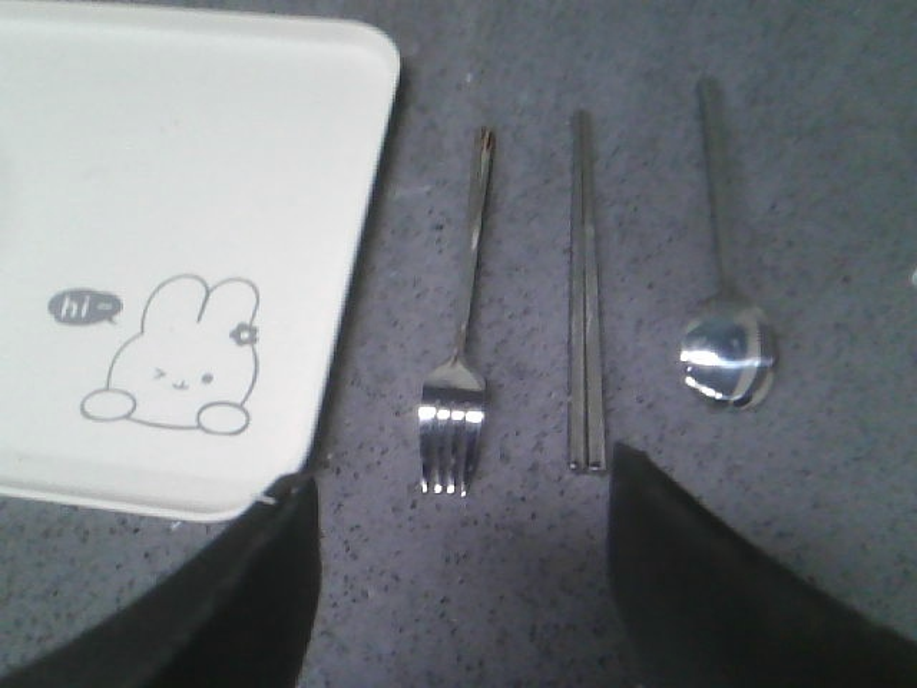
If you're looking at the spoon at x=727, y=346 in the image and want to look at the fork at x=456, y=376 next, which way do you shift your gaze, left or right?
[A] right
[B] left
[B] left
Switching this landscape shot to portrait by rotating it 90 degrees to the right, is the fork at x=456, y=376 above or below the spoon at x=727, y=346?
[A] below
[B] above
[B] above
Which side of centre would the cream tray at x=288, y=172 appear on in a copy of this photo wrongly mirrored left-to-right once, left or right?
[A] right
[B] left
[A] right
